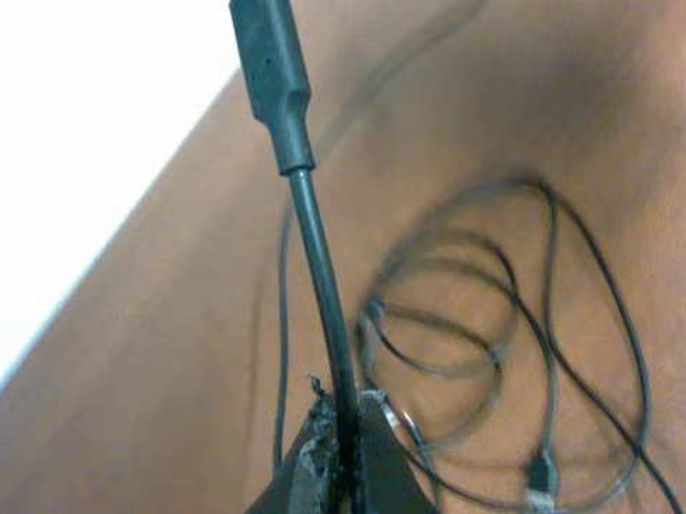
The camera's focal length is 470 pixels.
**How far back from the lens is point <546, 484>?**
Approx. 24.2 cm

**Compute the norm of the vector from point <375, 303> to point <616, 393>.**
Approx. 16.3 cm

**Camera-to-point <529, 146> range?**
Approx. 32.1 cm

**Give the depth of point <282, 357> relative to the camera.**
Approx. 36.9 cm

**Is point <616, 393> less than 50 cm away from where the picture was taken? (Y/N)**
Y

